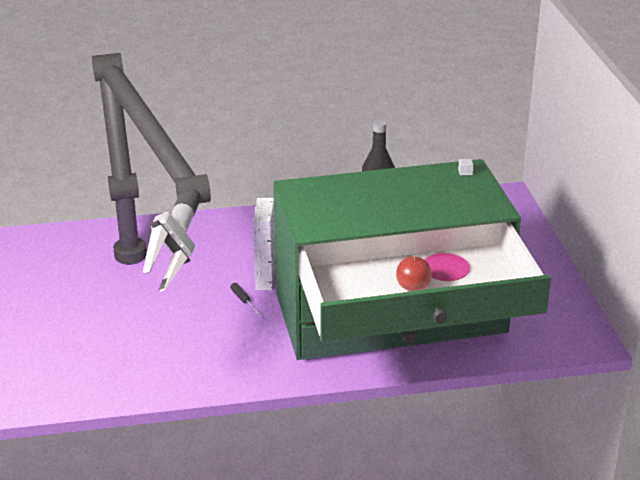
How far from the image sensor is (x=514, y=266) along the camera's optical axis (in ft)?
7.895

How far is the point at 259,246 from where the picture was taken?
103.06 inches

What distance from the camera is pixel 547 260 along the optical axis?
2.778 meters

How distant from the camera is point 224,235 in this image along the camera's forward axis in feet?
9.412

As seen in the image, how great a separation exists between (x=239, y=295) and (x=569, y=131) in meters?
0.824

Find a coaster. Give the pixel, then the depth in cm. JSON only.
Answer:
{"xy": [448, 266], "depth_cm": 240.5}

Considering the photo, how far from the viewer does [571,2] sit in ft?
19.253

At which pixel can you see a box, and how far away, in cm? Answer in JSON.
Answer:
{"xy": [264, 243], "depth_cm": 261.3}

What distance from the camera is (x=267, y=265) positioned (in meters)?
2.644

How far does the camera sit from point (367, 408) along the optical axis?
11.095 feet

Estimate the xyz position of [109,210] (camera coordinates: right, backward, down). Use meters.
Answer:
(-0.740, -4.265, -0.104)

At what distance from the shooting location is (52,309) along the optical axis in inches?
103.23

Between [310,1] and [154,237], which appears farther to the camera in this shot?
[310,1]

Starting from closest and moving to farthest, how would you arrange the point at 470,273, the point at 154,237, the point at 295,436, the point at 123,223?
1. the point at 154,237
2. the point at 470,273
3. the point at 123,223
4. the point at 295,436

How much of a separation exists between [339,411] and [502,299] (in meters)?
1.220

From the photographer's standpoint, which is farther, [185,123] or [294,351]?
[185,123]

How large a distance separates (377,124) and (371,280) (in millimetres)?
466

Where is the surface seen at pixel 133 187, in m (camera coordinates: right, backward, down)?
(-0.410, -2.669, -0.116)

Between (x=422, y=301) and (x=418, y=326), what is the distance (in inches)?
2.22
